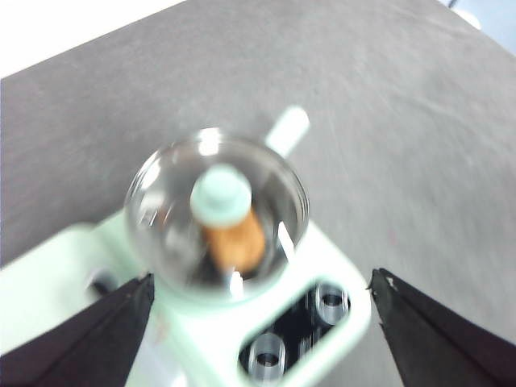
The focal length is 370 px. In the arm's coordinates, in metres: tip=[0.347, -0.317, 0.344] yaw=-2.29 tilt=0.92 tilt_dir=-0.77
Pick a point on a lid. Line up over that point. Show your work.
Lid: at (216, 211)
Where the gripper would land: (247, 371)
Offset right in the image ≈ -0.030 m
Offset up in the image ≈ 0.101 m
Image right, in the arm's axes = (cos(yaw), sin(yaw)) = (cos(-2.29), sin(-2.29)) = (-0.659, -0.752)
Image up, in the arm's axes = (-sin(yaw), cos(yaw)) = (0.752, -0.659)
Move = offset right * image right + offset up * image up = -0.030 * (-0.659, -0.752) + 0.101 * (0.752, -0.659) = (0.096, -0.044) m
New position = tip + move = (0.347, -0.317) + (0.096, -0.044) = (0.443, -0.361) m
Distance to move = sqrt(0.096^2 + (-0.044)^2) = 0.106 m
Lined up already (within 0.02 m)? 0.106 >= 0.02, so no
